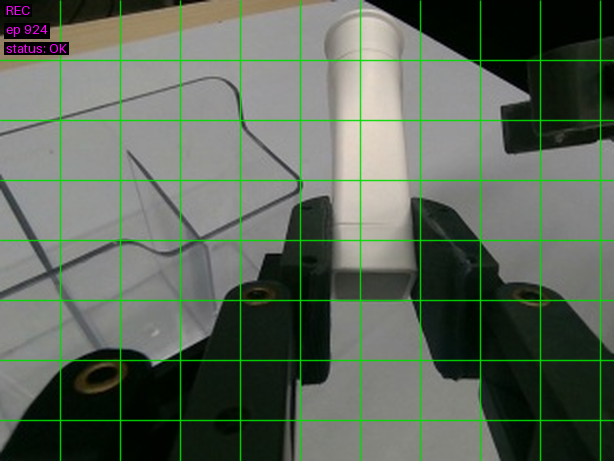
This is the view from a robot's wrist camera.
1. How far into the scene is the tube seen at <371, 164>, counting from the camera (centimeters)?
9.8
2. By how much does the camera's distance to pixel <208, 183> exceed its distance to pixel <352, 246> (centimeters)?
11.3
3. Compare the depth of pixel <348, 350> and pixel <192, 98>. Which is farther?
pixel <348, 350>
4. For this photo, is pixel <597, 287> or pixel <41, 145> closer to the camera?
pixel <41, 145>
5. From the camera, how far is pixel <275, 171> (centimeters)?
16.8
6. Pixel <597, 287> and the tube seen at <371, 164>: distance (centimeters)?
23.4
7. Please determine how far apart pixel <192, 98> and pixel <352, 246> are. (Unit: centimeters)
11.3
